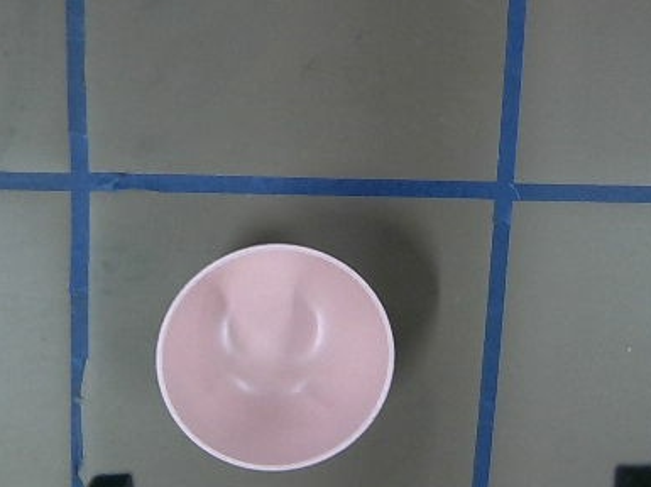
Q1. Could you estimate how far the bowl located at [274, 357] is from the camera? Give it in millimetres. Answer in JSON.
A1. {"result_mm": 441}

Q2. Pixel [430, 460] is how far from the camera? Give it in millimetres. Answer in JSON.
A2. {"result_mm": 465}

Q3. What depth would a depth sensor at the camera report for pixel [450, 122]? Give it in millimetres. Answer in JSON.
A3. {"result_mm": 421}

